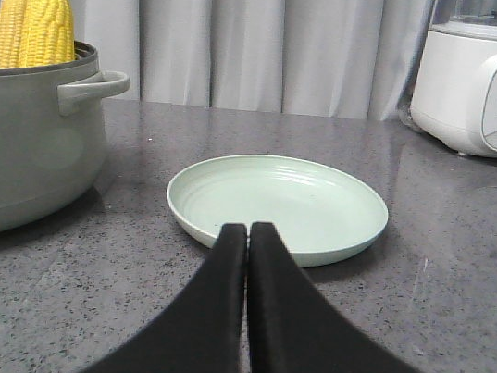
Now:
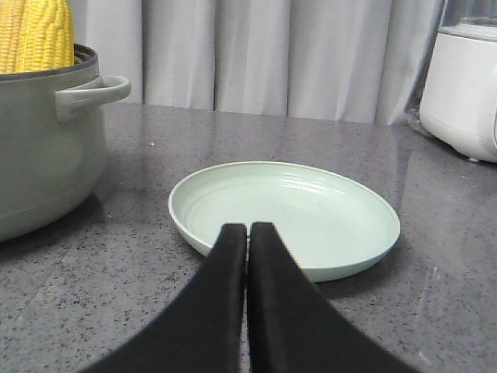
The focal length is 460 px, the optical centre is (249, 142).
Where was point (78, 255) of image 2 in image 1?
[80, 243]
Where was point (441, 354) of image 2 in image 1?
[424, 333]
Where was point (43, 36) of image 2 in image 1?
[44, 33]
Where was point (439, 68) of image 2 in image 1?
[429, 65]
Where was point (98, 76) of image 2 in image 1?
[98, 71]
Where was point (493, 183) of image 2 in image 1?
[481, 176]
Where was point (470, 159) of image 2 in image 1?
[459, 153]
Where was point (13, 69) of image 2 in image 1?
[16, 65]
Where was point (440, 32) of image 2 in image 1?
[430, 30]
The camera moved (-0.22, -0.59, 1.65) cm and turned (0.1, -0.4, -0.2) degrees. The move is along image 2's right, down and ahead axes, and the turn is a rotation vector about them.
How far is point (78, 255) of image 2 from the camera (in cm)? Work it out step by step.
In image 1: (80, 243)
Lens distortion: small
With the camera's turn undone = (80, 243) rotated by (-0.1, 0.4, 0.2) degrees = (83, 243)
Shift in y = 243 - 255 = -12 px
Pixels from centre = 243 - 142 = 101 px
Depth = (focal length * move down - pixels from centre * move ahead) / shift = (460 * (-0.59) - 101 * 1.65) / (-12) = (-271.4 - 166.65) / (-12) = -438.05 / (-12) = 36.5 cm
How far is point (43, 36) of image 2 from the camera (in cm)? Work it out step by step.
In image 1: (44, 33)
Lens distortion: small
With the camera's turn undone = (44, 33) rotated by (-0.1, 0.4, 0.2) degrees = (48, 33)
Shift in x = 48 - 43 = 5 px, too small to triangulate
Depth ~ 40.8 cm
